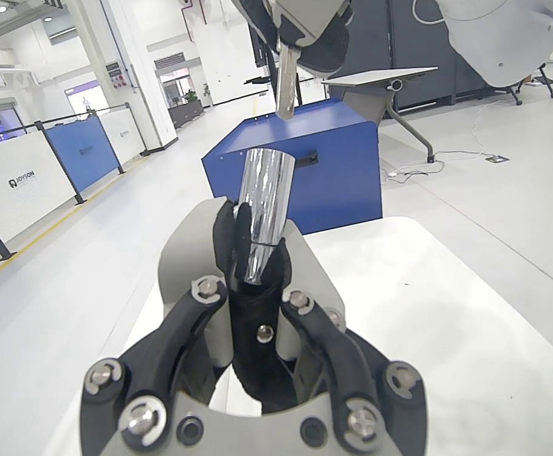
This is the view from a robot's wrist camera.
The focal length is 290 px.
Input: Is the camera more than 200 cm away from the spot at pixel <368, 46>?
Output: Yes.
